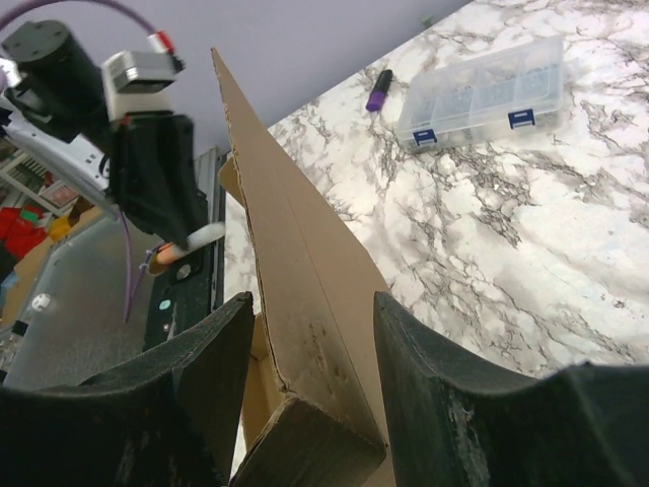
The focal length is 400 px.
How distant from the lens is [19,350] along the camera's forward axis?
32.18 inches

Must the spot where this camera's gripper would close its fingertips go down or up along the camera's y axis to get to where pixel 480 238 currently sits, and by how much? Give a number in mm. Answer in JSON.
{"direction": "up", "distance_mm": 28}

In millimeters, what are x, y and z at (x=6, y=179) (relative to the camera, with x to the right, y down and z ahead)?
(-1878, -394, 2295)

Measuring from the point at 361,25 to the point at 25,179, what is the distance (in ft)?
8.077

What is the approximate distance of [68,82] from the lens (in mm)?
367

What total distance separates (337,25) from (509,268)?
633mm

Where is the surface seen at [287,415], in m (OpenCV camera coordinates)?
(-0.009, 0.038, 0.088)

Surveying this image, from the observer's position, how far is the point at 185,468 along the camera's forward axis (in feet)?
0.256

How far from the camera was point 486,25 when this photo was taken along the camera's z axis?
0.674 m

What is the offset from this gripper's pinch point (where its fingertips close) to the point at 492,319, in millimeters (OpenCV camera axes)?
(161, 49, 225)

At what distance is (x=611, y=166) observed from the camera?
15.93 inches

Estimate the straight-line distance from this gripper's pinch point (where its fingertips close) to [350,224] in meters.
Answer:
0.401

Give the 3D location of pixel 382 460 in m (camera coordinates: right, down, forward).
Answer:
(0.017, 0.065, 0.120)

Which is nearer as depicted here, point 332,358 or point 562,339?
point 332,358

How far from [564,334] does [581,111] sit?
28.7 centimetres

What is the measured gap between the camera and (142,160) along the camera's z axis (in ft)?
1.190

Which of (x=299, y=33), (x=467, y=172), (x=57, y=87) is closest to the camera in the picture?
(x=57, y=87)

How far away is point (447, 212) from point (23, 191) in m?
2.736

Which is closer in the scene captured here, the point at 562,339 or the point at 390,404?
the point at 390,404

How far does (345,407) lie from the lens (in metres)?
0.110

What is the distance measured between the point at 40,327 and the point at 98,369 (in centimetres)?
31.4

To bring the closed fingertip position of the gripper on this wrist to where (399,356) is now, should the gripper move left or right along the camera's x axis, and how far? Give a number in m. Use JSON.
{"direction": "right", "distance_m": 0.022}

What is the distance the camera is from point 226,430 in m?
0.108

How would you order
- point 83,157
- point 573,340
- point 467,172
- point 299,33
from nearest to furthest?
point 573,340 < point 467,172 < point 83,157 < point 299,33

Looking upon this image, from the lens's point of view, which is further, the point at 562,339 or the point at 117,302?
the point at 117,302

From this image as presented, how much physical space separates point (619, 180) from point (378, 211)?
0.871 feet

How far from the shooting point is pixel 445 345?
0.090 meters
